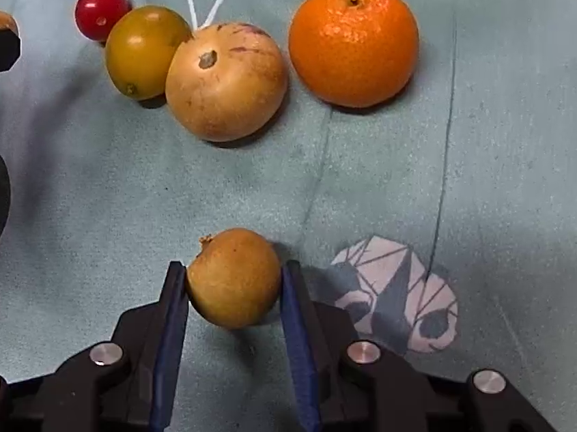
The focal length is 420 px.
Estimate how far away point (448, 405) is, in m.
0.063
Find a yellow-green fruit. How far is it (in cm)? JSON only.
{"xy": [235, 269], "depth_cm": 10.7}
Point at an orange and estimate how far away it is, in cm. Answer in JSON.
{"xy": [353, 37], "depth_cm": 12.1}
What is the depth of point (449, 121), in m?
0.132
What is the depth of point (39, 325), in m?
0.155
